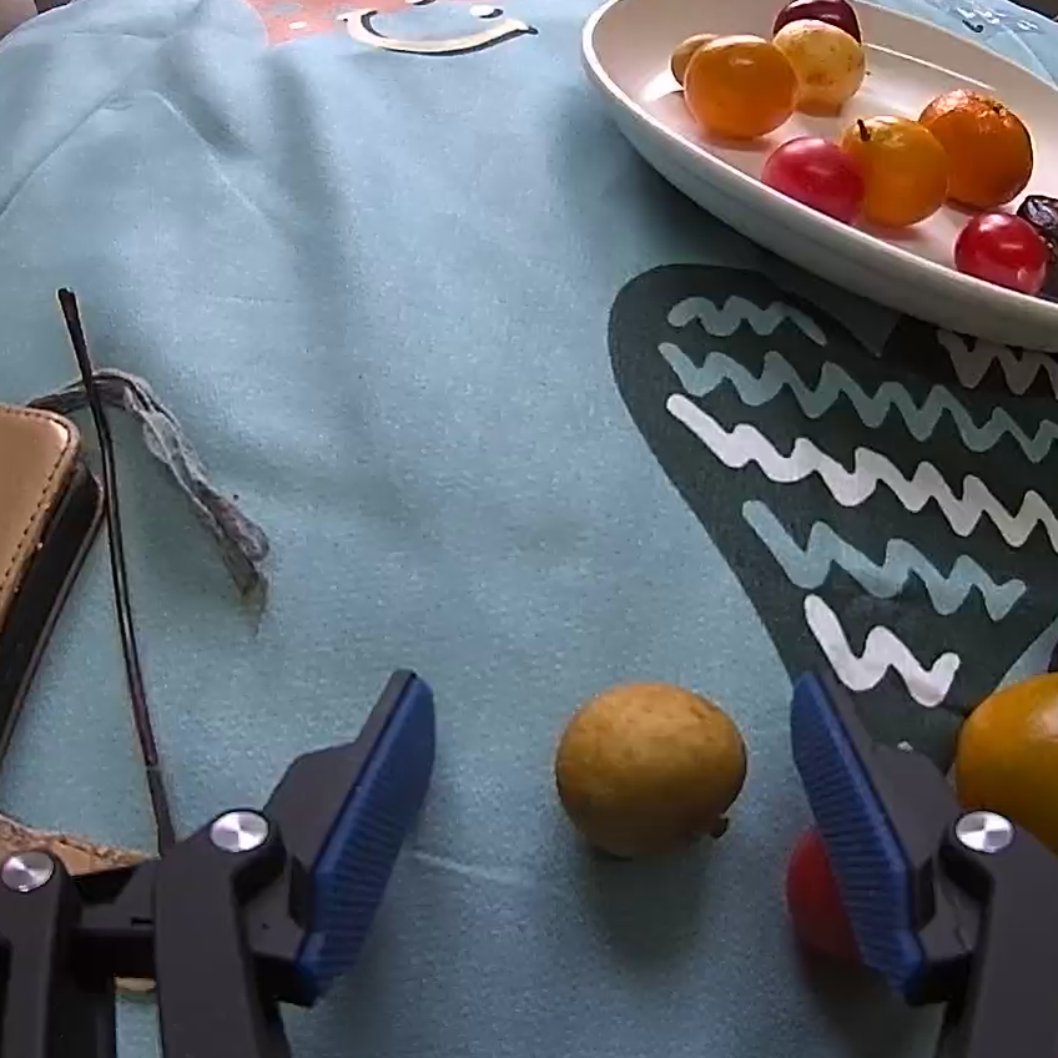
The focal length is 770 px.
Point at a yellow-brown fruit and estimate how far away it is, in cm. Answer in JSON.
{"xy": [651, 770], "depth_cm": 10.4}
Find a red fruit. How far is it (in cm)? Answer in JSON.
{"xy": [814, 895], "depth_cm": 10.1}
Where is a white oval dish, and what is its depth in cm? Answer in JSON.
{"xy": [1051, 321], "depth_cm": 16.5}
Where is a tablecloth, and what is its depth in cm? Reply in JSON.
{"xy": [427, 196], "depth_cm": 20.1}
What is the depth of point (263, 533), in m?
0.135
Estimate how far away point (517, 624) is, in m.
0.134
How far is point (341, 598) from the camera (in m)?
0.131
